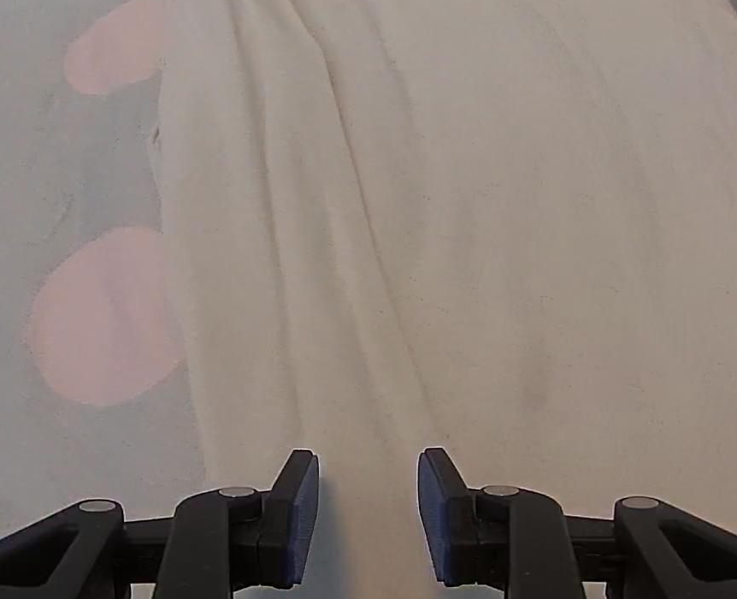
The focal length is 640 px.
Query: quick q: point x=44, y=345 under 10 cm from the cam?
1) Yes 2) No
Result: 2
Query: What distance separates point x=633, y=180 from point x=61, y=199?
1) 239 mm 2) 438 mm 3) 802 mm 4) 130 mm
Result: 1
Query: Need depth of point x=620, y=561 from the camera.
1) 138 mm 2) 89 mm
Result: 2
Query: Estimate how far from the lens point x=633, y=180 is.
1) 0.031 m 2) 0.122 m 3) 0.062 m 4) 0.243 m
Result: 4
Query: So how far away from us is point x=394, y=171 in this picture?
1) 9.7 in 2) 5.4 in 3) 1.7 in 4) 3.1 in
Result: 1
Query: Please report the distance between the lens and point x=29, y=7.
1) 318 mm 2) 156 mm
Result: 1
